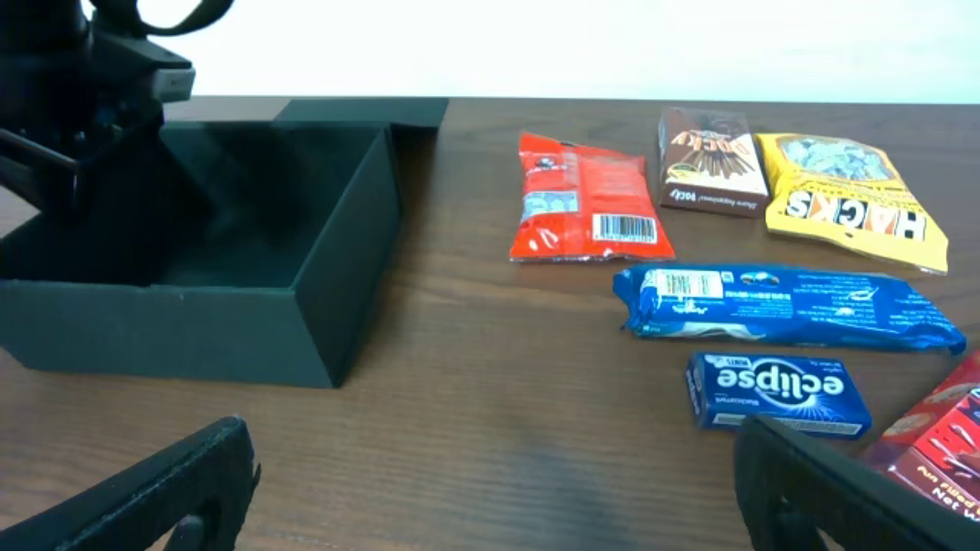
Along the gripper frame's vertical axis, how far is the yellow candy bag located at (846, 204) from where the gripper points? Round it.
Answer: 3 centimeters down
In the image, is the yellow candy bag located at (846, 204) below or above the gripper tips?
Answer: above
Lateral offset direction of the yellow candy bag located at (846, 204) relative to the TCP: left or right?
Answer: right
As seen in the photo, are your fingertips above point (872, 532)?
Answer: yes
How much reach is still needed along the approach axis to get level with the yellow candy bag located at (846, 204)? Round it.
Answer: 27 centimeters
